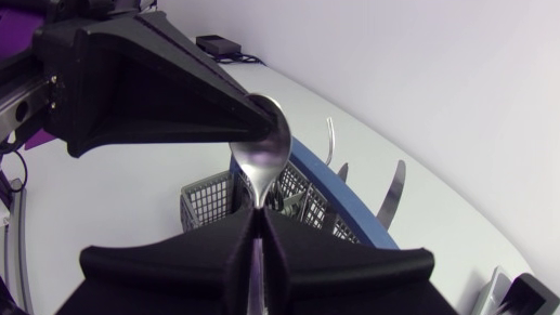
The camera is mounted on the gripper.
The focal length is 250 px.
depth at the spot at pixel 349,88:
73 cm
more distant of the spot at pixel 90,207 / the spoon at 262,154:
The spot at pixel 90,207
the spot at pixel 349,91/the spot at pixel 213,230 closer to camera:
The spot at pixel 213,230
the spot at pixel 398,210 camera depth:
46 cm
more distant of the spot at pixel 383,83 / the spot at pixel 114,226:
The spot at pixel 383,83
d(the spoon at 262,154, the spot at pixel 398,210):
45 cm
